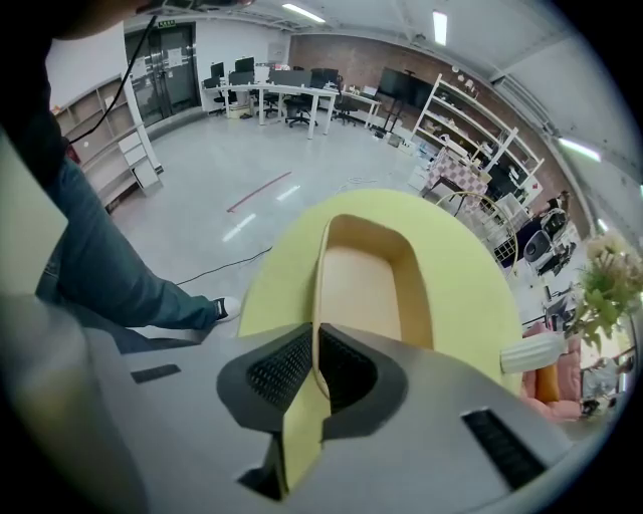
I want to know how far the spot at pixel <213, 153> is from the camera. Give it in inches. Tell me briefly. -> The distance from the camera to the spot at pixel <213, 153> is 63.9 in.
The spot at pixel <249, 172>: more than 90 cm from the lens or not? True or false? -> true
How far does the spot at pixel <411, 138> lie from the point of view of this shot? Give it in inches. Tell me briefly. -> Relative to the camera, the spot at pixel <411, 138> sits at a depth of 118.6 in.
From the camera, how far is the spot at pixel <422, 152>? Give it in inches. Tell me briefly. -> Measured from the camera, the spot at pixel <422, 152> is 108.4 in away.
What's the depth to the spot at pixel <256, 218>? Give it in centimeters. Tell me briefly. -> The camera sees the spot at pixel <256, 218> at a depth of 116.8 cm.
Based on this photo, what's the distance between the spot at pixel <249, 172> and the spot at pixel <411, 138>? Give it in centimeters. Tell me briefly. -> The distance from the spot at pixel <249, 172> to the spot at pixel <411, 138> is 410.2 cm.
